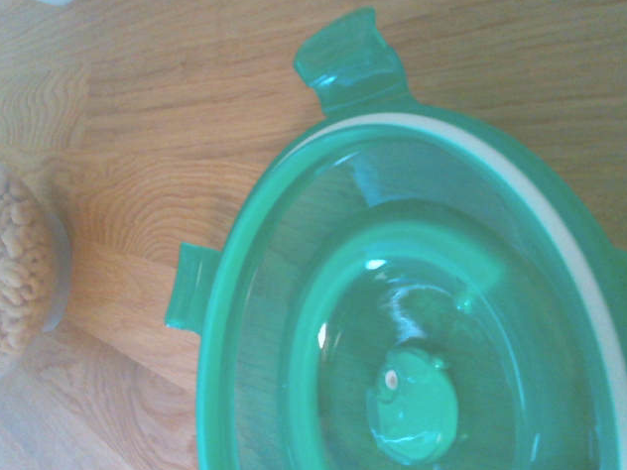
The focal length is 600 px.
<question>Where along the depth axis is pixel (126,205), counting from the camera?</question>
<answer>30.7 cm</answer>
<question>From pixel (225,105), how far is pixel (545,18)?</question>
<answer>13.5 cm</answer>
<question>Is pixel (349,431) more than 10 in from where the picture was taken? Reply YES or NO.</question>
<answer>NO</answer>
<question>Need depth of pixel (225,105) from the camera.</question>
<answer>24.7 cm</answer>
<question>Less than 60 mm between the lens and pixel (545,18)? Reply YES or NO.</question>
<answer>NO</answer>
